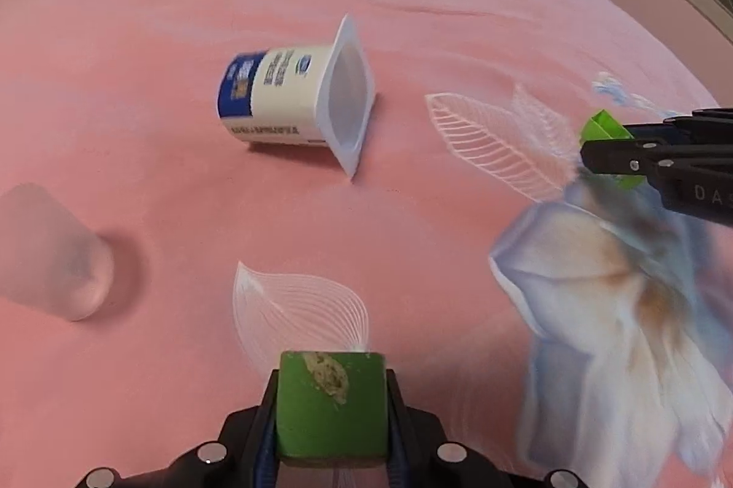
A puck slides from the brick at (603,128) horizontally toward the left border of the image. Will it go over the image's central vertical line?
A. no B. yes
B
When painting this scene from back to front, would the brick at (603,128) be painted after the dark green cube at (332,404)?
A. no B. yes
A
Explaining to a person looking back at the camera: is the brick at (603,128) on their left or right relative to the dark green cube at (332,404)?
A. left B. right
A
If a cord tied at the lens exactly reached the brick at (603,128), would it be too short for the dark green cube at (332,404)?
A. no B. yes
A
